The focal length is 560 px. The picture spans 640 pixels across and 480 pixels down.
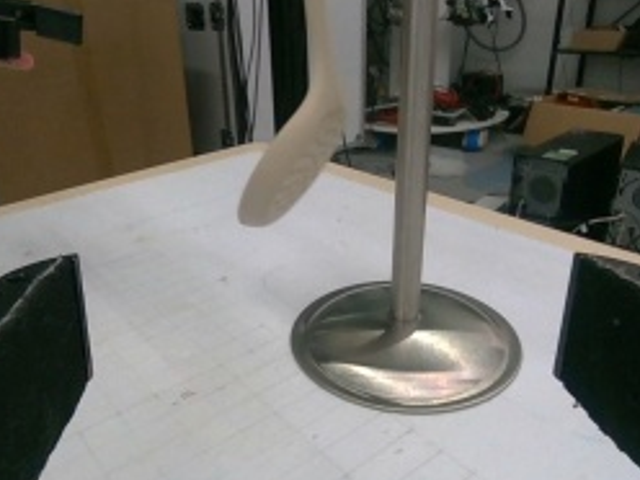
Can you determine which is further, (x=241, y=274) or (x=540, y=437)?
(x=241, y=274)

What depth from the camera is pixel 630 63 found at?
303.6cm

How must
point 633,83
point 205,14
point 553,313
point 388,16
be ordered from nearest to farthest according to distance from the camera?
point 553,313 → point 205,14 → point 633,83 → point 388,16

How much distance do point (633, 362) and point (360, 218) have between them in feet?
1.624

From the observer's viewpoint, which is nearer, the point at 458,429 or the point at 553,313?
the point at 458,429

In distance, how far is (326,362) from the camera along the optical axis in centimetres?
35.0

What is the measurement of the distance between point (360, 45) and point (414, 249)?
2.598 m

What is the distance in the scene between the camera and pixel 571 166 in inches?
64.88

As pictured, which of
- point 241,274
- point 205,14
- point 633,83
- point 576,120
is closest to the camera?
point 241,274

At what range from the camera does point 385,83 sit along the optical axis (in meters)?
3.436

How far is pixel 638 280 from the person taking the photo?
3.24 inches

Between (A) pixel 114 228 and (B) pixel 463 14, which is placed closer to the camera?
(A) pixel 114 228

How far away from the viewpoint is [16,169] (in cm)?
191.2

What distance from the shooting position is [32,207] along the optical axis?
629mm

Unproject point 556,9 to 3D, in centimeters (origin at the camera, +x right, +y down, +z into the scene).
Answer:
(125.6, -124.0, 319.1)

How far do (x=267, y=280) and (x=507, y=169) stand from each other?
251.1 centimetres

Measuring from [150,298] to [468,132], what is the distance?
287.5 cm

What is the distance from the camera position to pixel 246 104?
1.867 m

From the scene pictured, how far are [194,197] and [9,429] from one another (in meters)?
0.591

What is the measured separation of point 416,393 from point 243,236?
10.45 inches

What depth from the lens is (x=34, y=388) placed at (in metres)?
0.072

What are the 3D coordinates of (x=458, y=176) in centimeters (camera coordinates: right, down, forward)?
(62.9, -29.0, 268.8)

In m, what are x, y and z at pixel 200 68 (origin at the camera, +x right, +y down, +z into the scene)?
(-0.545, -0.772, 2.509)
